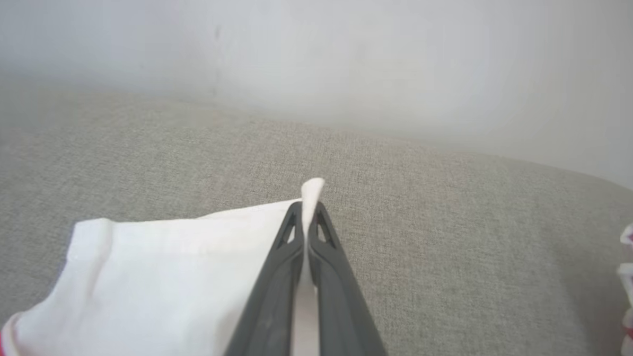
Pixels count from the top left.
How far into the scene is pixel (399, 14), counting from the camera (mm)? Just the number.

277

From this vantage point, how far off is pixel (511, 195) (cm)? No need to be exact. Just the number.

24

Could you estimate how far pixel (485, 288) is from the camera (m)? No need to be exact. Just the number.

0.17

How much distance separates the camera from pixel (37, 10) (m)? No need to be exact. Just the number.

0.31

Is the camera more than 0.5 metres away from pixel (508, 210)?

no

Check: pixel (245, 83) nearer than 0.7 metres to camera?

yes

